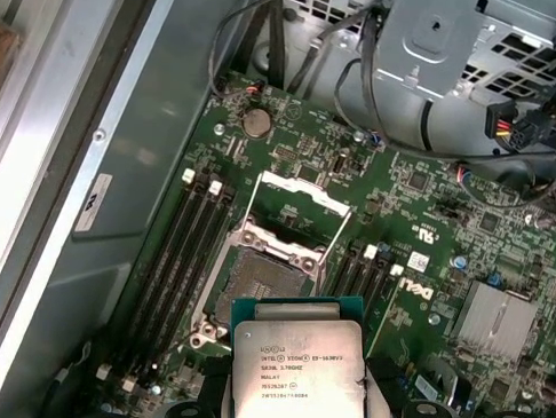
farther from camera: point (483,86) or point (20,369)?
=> Point (483,86).
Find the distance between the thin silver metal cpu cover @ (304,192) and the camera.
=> ~0.326 metres.
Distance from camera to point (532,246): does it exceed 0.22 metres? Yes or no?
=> Yes.
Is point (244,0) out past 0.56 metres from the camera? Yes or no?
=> No.
